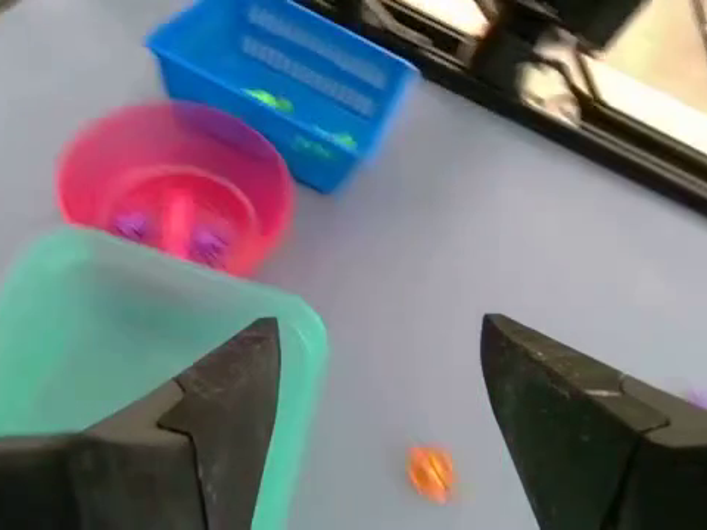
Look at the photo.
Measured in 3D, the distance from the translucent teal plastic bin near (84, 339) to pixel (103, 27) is 26cm.
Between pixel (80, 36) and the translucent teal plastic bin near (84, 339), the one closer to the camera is the translucent teal plastic bin near (84, 339).
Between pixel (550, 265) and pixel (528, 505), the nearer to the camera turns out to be pixel (528, 505).
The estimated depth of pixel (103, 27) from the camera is 36cm.
